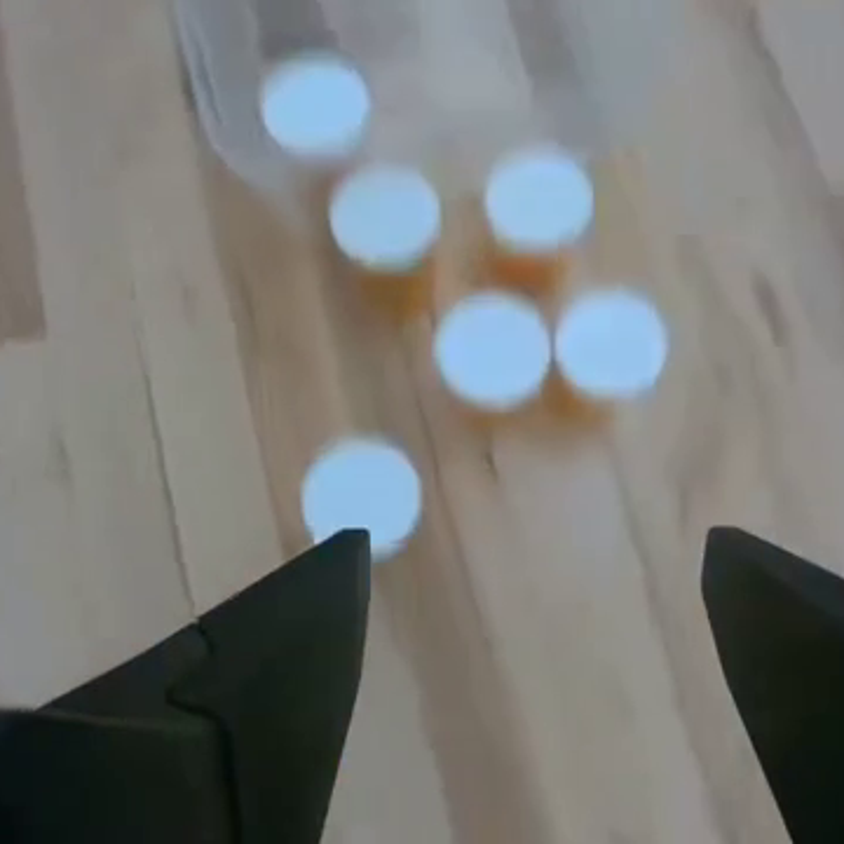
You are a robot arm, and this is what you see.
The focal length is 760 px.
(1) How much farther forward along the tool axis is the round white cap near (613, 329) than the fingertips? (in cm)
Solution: 20 centimeters.
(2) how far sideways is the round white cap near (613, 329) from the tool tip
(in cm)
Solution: 5 centimeters right.
